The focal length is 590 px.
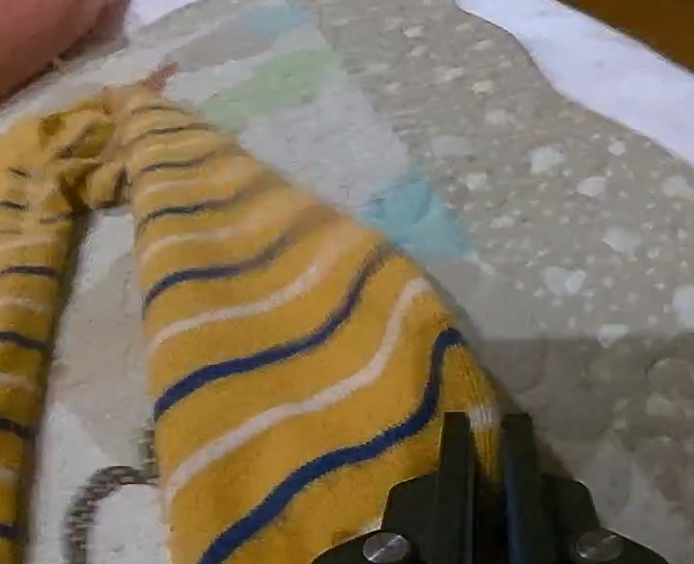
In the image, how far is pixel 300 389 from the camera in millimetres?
160

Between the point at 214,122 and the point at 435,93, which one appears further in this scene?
the point at 214,122

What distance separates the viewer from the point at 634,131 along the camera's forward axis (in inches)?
9.75

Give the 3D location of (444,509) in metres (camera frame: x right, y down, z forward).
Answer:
(0.015, 0.037, 0.090)

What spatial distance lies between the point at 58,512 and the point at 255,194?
0.499ft

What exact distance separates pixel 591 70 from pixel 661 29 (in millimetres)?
1358

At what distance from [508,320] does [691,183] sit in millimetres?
105

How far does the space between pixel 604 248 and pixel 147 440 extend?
0.186 metres

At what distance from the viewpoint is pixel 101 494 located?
0.199 m

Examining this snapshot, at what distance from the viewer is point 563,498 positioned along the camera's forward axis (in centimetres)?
8.8

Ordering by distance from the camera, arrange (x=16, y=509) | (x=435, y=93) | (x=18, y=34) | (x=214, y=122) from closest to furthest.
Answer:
(x=16, y=509) → (x=435, y=93) → (x=214, y=122) → (x=18, y=34)

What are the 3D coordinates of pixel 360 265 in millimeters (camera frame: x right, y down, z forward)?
(4, -5, 187)

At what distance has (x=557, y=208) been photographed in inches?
8.92

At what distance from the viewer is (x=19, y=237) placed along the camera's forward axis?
28.7cm

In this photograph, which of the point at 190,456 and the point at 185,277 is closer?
the point at 190,456

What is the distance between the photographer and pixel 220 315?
0.187 meters

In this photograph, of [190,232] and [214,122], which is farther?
[214,122]

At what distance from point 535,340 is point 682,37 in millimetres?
1506

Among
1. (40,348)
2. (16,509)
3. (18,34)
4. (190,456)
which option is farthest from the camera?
(18,34)

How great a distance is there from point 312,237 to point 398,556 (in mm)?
142

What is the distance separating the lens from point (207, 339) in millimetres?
179

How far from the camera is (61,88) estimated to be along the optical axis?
55.3cm

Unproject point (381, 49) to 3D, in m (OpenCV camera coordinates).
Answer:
(0.018, -0.152, 0.368)
